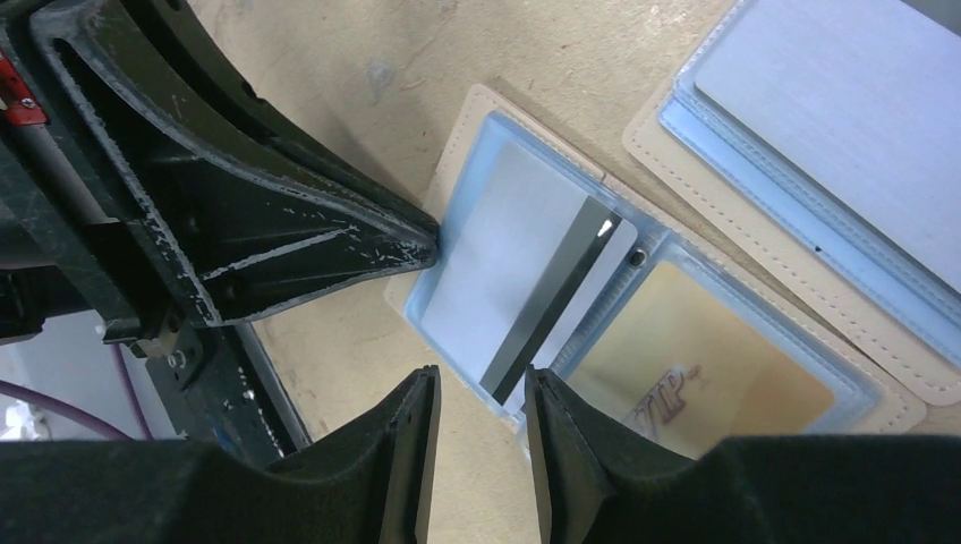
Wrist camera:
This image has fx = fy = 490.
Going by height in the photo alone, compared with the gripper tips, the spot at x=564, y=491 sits lower.
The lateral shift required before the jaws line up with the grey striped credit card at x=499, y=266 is 0.7 centimetres right.
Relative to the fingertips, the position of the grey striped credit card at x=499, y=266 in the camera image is higher.
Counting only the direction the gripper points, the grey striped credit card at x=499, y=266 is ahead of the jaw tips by 5.7 centimetres.
